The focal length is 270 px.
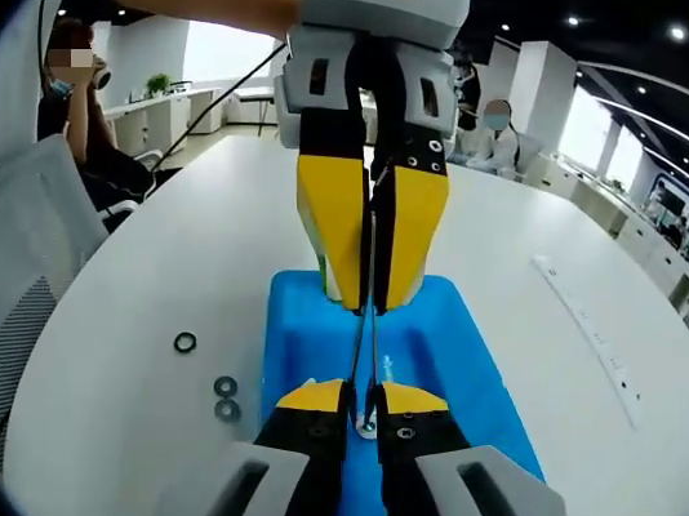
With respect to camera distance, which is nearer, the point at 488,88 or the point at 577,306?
the point at 577,306

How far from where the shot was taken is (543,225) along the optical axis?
46.3 cm

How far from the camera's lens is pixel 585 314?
245 mm

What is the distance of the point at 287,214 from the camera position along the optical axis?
33.1 cm

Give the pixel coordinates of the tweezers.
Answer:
(374, 355)

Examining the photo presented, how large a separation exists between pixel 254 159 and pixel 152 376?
0.450m

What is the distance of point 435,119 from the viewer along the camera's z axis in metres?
0.094

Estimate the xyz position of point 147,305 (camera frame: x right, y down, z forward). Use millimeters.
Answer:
(-167, 39, 185)

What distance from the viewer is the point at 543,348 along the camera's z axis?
0.657 feet

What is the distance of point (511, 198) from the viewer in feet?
1.847

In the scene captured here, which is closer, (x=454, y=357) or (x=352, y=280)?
(x=352, y=280)

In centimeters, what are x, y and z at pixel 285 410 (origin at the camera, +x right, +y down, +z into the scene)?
(-2.0, 5.0, 7.9)

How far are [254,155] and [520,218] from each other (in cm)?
55.4

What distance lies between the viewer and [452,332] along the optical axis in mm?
166

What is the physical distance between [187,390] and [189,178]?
0.371 meters

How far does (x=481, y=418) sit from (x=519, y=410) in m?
0.065

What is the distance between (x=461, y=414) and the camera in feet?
0.453

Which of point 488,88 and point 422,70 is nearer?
point 422,70
